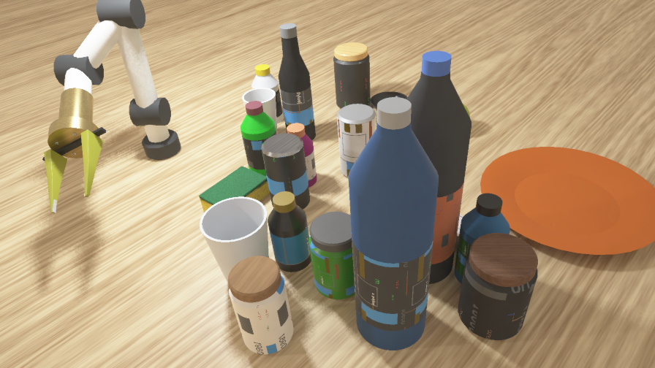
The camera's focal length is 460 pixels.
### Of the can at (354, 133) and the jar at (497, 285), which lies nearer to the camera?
The jar

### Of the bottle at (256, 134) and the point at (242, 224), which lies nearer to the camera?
The point at (242, 224)

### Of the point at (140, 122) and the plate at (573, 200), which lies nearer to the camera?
The plate at (573, 200)

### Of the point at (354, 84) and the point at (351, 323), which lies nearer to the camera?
The point at (351, 323)

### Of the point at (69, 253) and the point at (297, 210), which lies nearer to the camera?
The point at (297, 210)

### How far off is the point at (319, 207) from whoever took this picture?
Approx. 78.7 centimetres

